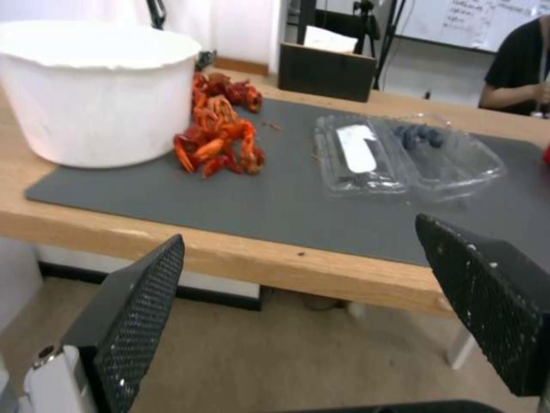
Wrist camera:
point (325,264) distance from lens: 10 inches.
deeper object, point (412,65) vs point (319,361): Point (412,65).
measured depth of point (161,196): 11 inches.
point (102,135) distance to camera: 11 inches.
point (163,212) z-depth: 11 inches.
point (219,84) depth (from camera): 21 inches.
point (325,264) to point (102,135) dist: 10 inches.
